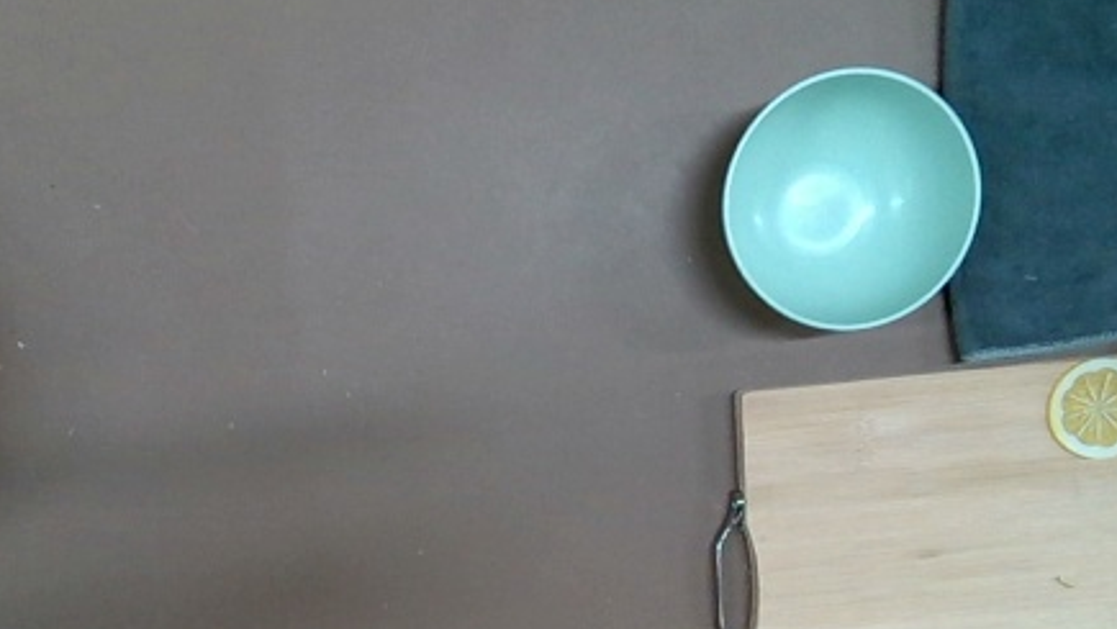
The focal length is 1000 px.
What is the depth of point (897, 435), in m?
0.572
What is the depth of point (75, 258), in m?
0.583
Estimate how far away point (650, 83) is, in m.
0.557
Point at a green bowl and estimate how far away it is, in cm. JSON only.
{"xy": [853, 180], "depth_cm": 54.8}
